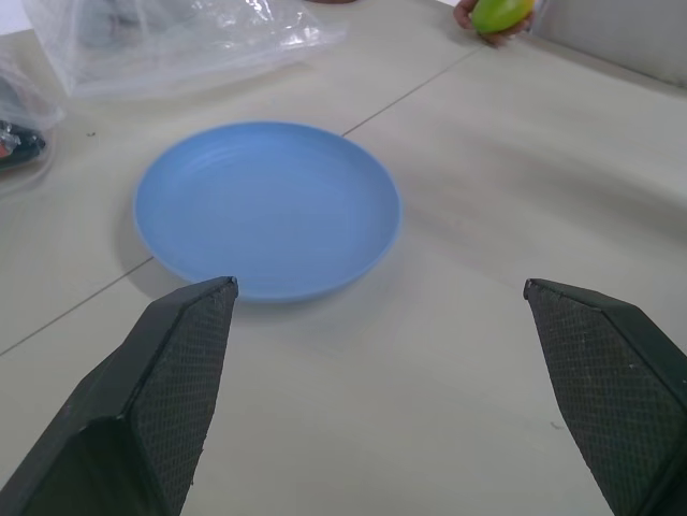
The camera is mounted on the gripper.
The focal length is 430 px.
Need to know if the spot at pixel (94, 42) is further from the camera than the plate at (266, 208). Yes.
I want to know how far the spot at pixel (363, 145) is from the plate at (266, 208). 0.128 m.
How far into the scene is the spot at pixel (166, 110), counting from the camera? 0.402 m.
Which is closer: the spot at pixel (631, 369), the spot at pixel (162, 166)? The spot at pixel (631, 369).
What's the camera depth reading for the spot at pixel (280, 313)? 0.262 m.
